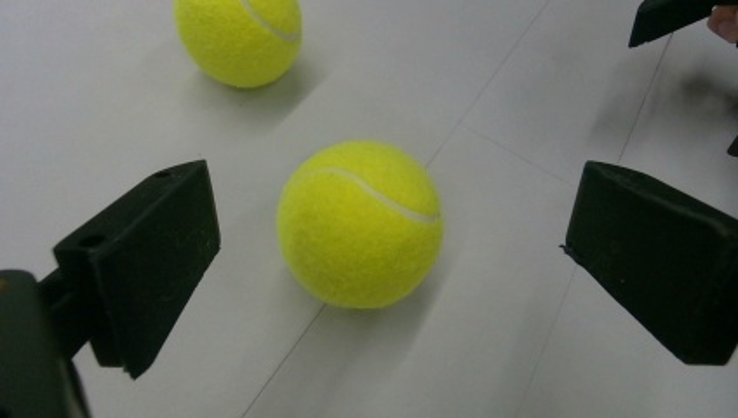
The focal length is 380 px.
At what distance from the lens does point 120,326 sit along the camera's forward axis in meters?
0.062

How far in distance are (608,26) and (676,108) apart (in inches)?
3.46

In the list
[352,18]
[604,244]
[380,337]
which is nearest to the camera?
[604,244]

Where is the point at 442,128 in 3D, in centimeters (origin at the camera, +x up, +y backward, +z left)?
(4.9, -22.8, -4.5)

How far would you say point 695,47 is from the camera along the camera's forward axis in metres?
0.291

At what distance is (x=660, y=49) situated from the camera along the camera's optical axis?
286 mm

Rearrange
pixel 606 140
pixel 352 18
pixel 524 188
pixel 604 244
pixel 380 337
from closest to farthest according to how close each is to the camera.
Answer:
pixel 604 244, pixel 380 337, pixel 524 188, pixel 606 140, pixel 352 18

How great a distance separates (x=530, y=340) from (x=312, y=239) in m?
0.113

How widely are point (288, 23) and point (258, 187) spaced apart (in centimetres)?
8.7

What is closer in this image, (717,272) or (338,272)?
(717,272)

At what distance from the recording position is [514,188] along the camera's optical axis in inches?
8.28

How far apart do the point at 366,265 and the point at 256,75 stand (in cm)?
13.4

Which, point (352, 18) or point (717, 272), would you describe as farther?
point (352, 18)

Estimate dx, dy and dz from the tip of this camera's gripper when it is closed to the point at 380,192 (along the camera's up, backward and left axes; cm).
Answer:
(0.1, -1.8, 0.1)

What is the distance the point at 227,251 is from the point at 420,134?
12.5 centimetres

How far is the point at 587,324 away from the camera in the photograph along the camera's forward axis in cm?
17.6

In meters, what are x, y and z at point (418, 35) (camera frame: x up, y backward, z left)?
(0.124, -0.268, -0.036)

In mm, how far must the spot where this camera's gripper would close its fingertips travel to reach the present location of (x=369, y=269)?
31

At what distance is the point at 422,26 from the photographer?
0.274m

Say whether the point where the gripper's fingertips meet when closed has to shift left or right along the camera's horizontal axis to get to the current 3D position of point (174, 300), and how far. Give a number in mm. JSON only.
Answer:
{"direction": "left", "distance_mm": 44}

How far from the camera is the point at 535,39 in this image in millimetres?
279

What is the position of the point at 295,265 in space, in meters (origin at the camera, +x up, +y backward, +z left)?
(-0.020, -0.137, 0.027)

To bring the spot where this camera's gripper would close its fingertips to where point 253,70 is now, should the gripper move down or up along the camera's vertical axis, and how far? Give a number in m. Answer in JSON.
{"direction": "up", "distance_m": 0.069}

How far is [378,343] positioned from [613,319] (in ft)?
0.371

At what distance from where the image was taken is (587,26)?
11.51 inches

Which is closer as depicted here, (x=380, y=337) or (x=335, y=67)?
(x=380, y=337)

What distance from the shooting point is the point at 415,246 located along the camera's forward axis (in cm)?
13.0
